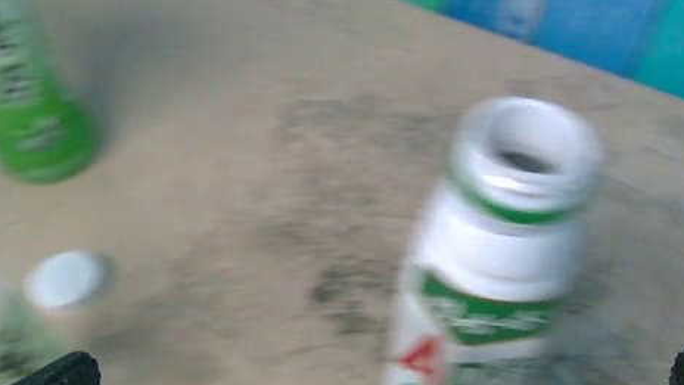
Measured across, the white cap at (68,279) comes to 48 mm.
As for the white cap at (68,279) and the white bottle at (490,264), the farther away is the white cap.
